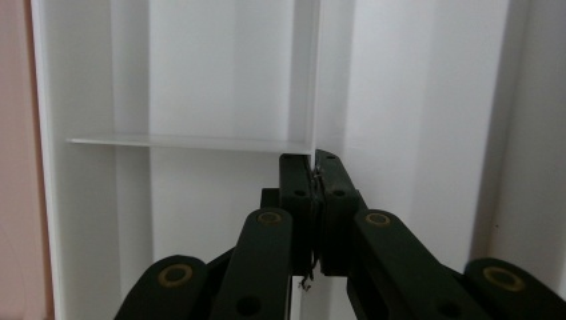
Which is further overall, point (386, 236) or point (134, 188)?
point (134, 188)

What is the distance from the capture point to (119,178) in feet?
0.504

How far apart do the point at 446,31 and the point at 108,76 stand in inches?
6.99

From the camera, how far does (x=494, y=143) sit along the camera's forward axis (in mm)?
161

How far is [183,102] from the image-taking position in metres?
0.150

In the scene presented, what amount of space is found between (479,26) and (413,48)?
0.036 m

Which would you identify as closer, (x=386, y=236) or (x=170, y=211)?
(x=386, y=236)

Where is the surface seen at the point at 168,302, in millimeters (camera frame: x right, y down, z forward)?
(-20, 25, 51)

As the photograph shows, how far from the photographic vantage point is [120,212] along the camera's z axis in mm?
157

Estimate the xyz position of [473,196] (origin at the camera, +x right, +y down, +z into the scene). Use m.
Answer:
(0.107, 0.020, 0.162)

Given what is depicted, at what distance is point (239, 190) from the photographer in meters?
0.157

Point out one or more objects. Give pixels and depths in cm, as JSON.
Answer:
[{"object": "tray", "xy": [427, 100], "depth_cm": 16.0}]

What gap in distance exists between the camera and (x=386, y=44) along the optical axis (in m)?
0.157

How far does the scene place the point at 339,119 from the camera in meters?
0.160

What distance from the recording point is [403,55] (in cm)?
15.7

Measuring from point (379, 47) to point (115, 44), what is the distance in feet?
0.451

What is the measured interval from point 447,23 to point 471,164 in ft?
0.259
